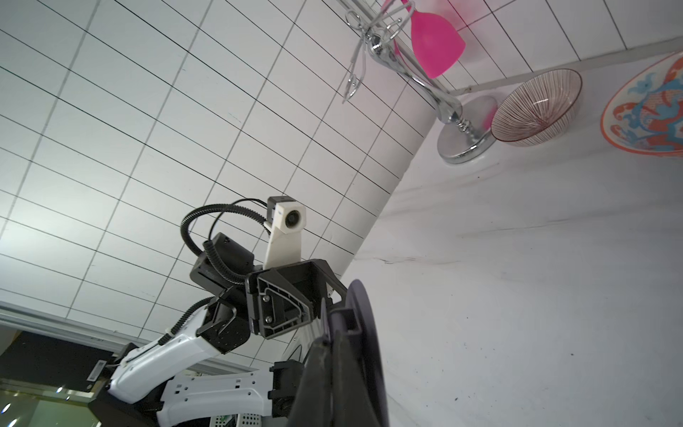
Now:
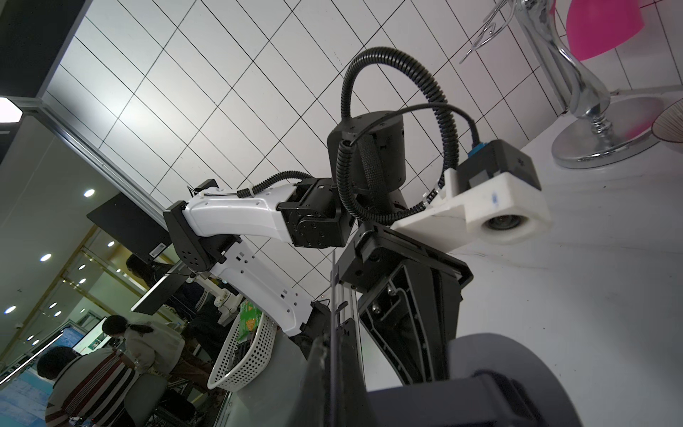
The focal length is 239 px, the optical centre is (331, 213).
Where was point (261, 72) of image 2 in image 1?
[158, 152]
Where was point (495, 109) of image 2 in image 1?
[388, 120]
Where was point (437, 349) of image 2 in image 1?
moved
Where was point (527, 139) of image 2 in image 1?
[422, 139]
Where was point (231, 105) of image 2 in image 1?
[135, 194]
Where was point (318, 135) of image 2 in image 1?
[238, 193]
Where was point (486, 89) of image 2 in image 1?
[377, 106]
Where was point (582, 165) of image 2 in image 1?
[461, 159]
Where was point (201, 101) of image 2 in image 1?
[96, 200]
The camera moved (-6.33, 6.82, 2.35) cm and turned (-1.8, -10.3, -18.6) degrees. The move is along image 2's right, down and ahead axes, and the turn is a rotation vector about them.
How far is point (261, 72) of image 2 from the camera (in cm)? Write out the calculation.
Same point in image 1: (158, 152)
Lens distortion: small, but non-square pixels can throw off triangulation
Estimated depth ≈ 59.7 cm
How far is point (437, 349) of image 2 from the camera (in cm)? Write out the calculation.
Same point in image 1: it moved, so can't triangulate
Estimated depth ≈ 13.6 cm
